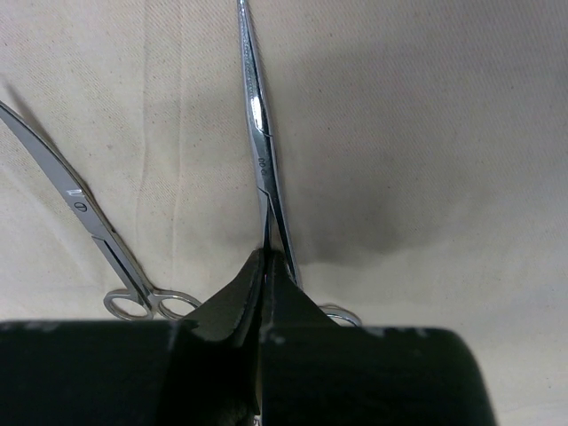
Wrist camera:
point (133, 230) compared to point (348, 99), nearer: point (348, 99)
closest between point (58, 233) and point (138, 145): point (138, 145)
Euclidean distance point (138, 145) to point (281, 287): 66 mm
